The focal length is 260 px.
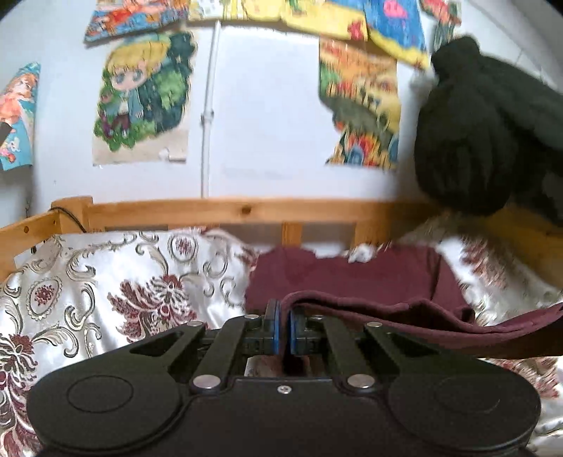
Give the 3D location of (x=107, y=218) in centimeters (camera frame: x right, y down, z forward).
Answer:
(-39.9, -5.4, 49.8)

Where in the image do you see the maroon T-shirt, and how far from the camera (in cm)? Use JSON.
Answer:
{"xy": [352, 278], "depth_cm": 51.3}

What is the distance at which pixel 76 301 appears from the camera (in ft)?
0.847

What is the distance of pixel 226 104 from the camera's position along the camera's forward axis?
0.563 meters

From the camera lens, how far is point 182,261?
1.506 feet

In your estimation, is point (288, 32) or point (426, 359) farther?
point (288, 32)

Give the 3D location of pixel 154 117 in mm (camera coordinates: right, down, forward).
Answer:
(-311, -300, 524)

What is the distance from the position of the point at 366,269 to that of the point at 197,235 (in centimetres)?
35.9

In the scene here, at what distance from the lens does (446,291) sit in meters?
0.431

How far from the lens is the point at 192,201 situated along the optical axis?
1.780 ft

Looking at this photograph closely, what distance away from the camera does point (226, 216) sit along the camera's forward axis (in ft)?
1.856

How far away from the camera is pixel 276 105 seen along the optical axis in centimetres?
59.2

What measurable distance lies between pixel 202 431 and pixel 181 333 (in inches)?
1.98

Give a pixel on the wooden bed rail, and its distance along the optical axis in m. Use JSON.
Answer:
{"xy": [229, 211], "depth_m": 0.565}

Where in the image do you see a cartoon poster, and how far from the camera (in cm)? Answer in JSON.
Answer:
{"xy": [141, 95], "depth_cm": 49.9}

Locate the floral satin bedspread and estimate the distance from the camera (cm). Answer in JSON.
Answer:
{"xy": [106, 281], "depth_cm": 31.4}

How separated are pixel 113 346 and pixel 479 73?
872 millimetres

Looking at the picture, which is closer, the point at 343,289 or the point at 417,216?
the point at 343,289

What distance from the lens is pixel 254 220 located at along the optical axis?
1.908 feet

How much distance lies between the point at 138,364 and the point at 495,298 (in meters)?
0.586

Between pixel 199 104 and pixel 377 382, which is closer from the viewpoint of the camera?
pixel 377 382
